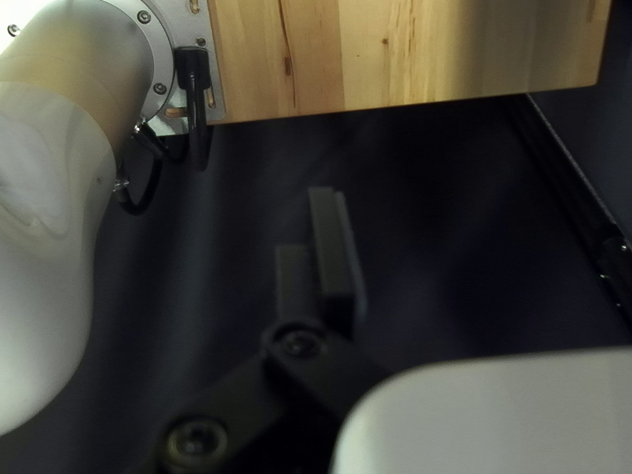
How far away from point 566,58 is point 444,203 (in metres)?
0.285

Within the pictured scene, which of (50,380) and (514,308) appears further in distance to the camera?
(514,308)

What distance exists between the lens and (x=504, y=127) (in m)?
0.881

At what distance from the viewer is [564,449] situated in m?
0.071

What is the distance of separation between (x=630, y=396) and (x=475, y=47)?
462 millimetres

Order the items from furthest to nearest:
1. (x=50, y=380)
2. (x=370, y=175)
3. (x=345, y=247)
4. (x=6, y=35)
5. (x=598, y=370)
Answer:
(x=370, y=175) → (x=6, y=35) → (x=50, y=380) → (x=345, y=247) → (x=598, y=370)

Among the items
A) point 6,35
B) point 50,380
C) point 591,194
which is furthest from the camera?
point 591,194

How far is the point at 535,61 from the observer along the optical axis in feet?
1.678

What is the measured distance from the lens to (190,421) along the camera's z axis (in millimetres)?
93

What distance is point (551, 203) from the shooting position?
30.03 inches

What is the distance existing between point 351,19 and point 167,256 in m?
0.376

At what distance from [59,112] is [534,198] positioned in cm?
58.5

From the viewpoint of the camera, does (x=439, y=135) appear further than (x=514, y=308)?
Yes

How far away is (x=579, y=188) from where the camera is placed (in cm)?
73.4

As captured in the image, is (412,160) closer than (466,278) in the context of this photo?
No

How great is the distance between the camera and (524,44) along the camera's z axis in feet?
1.647

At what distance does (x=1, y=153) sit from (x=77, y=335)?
99 mm

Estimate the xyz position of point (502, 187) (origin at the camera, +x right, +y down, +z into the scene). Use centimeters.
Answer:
(21.5, -5.8, 79.1)

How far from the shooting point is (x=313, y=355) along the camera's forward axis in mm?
101

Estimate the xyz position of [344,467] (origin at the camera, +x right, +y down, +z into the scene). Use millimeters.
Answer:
(3, 25, 73)

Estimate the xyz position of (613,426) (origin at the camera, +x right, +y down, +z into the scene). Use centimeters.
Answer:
(3.1, 2.0, 7.3)

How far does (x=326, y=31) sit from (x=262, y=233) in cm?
32.1

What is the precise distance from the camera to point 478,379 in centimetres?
7.9
